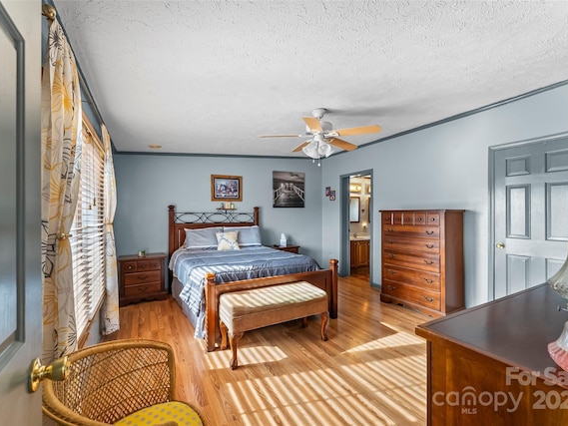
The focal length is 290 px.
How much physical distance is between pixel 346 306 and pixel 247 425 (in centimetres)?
244

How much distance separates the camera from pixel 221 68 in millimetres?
2337

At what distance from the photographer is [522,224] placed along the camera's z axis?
9.88 feet

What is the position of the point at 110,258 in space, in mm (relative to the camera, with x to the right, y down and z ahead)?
(-1914, 507, 3270)

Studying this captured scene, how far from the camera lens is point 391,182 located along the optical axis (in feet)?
15.2

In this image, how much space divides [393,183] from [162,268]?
390cm

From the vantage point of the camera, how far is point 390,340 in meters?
2.99

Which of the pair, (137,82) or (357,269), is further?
(357,269)

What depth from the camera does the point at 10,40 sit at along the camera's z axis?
0.60m

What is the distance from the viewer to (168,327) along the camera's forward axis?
11.3ft

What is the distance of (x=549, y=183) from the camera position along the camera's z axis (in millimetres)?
2811

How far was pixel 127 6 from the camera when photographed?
1656mm

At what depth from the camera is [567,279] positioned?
2.78 ft

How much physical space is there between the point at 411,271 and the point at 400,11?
3.04m

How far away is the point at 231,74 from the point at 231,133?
5.85ft

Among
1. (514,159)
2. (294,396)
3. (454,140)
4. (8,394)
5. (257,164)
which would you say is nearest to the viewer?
(8,394)

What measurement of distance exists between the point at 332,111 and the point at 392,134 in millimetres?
1606

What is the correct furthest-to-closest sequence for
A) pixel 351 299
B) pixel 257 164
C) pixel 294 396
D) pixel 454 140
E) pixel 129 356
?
1. pixel 257 164
2. pixel 351 299
3. pixel 454 140
4. pixel 294 396
5. pixel 129 356

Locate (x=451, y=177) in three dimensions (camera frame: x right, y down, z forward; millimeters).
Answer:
(2166, -463, 3738)

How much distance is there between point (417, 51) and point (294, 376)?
8.76 ft

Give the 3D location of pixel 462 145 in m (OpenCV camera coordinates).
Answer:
(2.21, -0.84, 3.58)

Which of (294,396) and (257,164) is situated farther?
(257,164)

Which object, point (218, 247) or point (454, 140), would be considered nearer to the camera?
point (454, 140)
